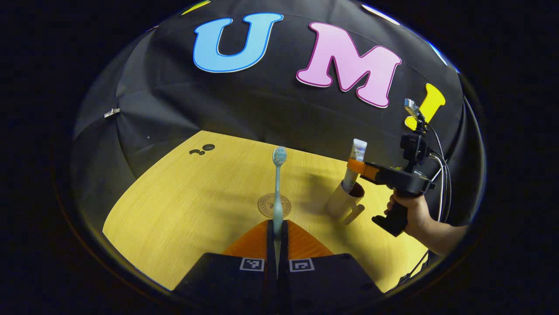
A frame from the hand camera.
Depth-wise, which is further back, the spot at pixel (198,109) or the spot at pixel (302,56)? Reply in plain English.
The spot at pixel (198,109), by depth.
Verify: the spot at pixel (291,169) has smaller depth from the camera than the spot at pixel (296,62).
no
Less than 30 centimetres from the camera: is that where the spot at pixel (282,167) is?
no
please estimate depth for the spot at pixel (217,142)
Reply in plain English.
The camera is 57.5 centimetres from the spot at pixel (217,142).
